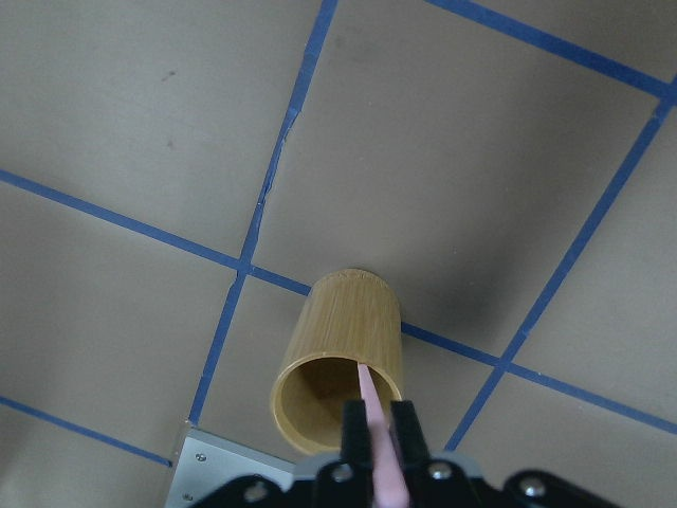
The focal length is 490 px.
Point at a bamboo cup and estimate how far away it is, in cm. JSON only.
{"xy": [346, 328], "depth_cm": 30.6}
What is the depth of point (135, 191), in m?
0.40
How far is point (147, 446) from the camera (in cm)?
50.5
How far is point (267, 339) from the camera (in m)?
0.44
